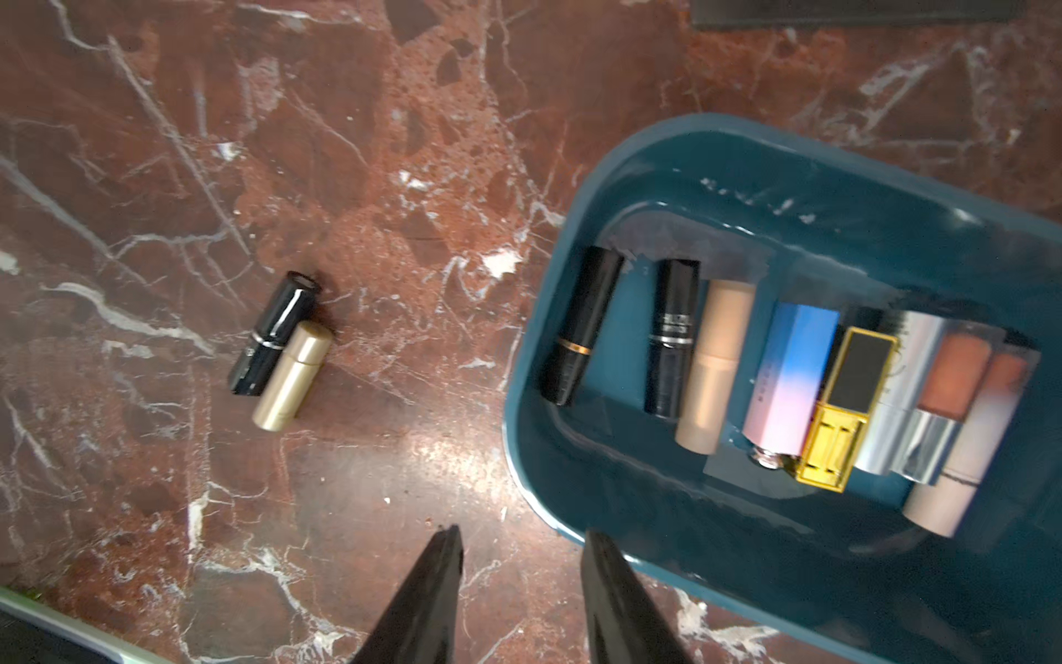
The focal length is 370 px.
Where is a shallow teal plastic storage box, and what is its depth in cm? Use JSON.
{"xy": [813, 561], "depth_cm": 19.6}
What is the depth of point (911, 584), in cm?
18.8
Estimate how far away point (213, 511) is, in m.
0.255
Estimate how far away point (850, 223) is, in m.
0.160
